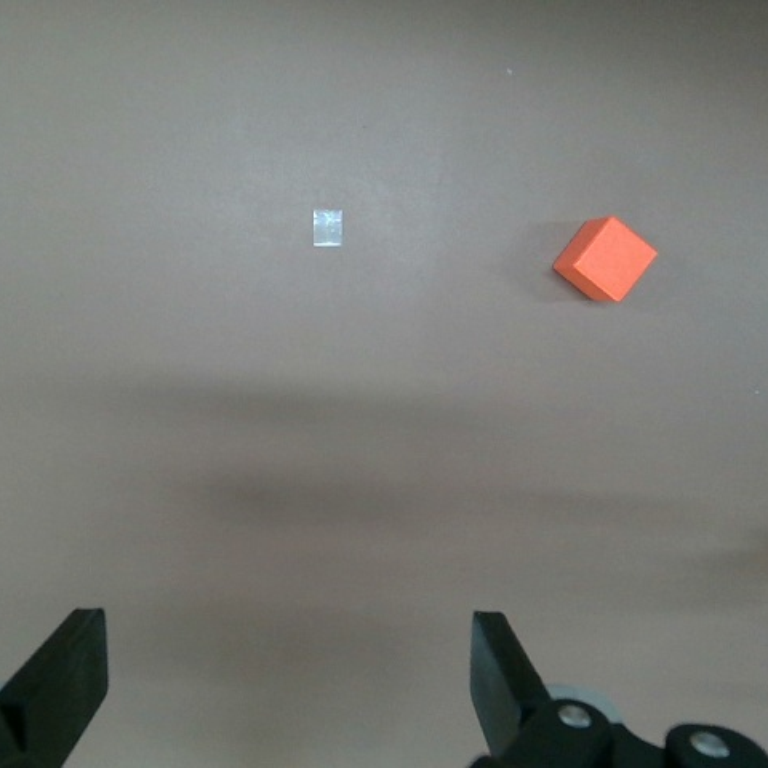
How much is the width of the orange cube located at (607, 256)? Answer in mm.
It measures about 62 millimetres.
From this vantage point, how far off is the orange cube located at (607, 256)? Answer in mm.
Somewhere near 488 millimetres.
